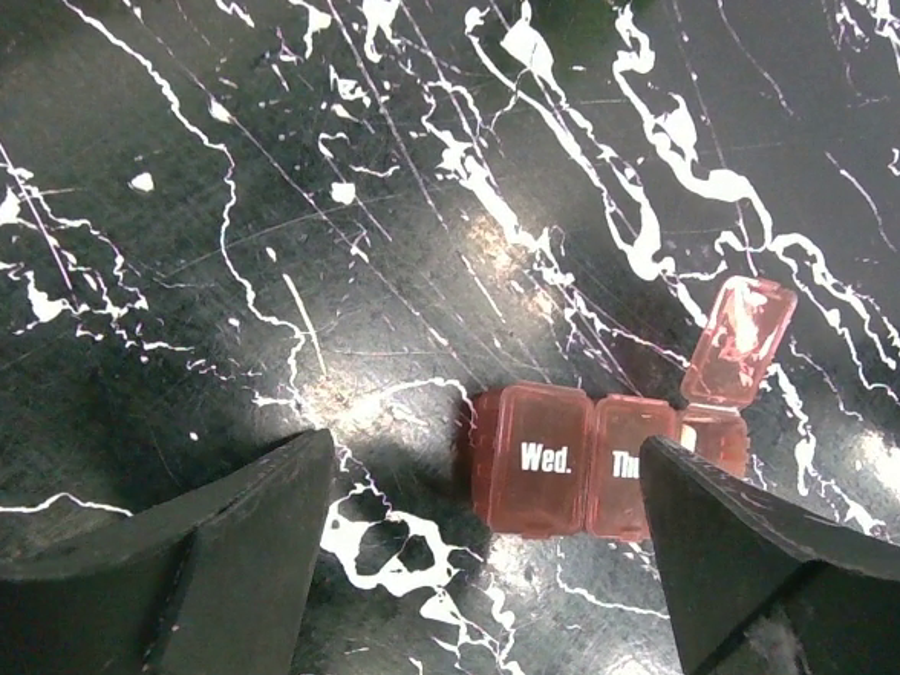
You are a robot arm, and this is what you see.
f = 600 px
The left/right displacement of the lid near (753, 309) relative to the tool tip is 77 mm right.
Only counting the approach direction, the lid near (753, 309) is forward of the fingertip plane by 44 mm.
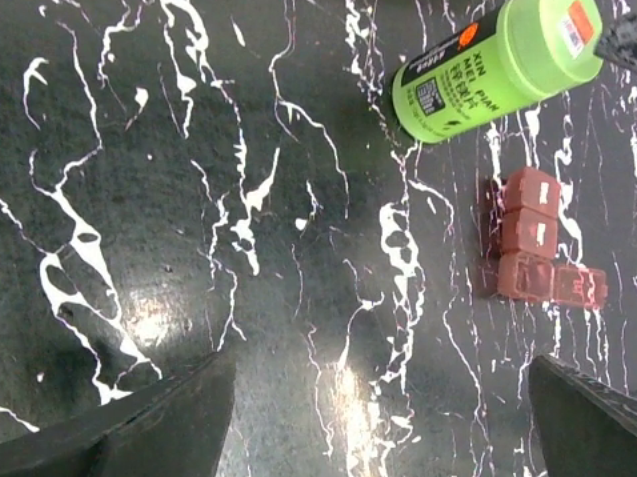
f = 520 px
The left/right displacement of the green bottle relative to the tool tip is 62 mm right.
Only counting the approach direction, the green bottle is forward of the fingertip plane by 148 mm.
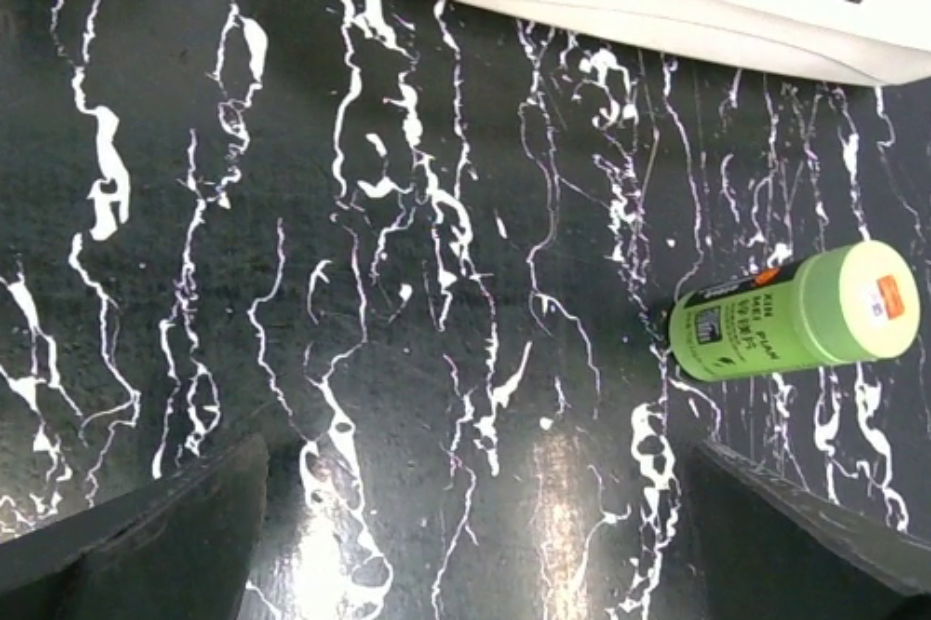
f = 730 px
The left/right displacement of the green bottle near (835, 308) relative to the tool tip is 143 mm right.
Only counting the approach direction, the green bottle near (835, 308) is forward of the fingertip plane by 122 mm.
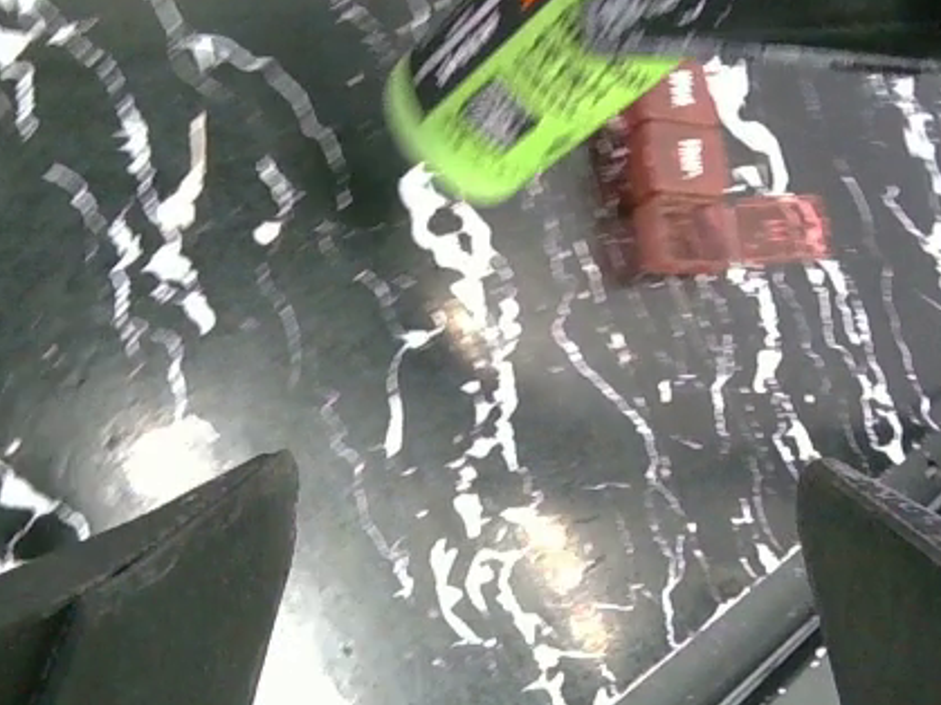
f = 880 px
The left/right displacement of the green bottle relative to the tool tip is 13 mm left.
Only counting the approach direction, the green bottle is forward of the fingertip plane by 107 mm.
